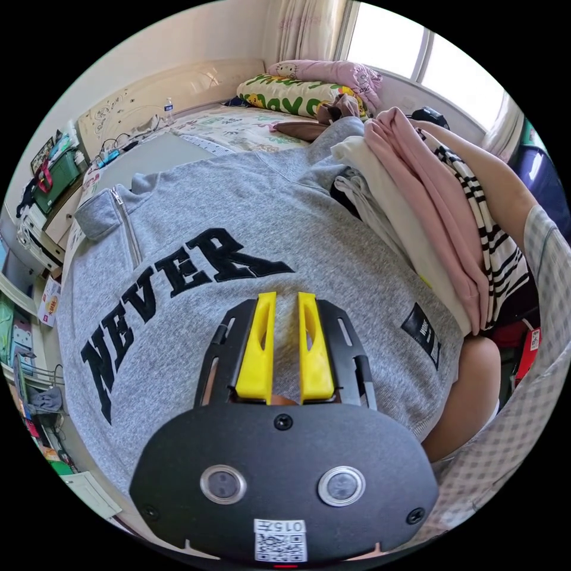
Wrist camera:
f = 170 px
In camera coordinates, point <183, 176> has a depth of 29.2 cm.
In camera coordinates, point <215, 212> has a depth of 24.5 cm.
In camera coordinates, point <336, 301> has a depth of 19.5 cm.
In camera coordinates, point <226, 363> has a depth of 7.0 cm.
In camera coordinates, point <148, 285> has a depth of 17.9 cm.
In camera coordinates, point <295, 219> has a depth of 24.9 cm.
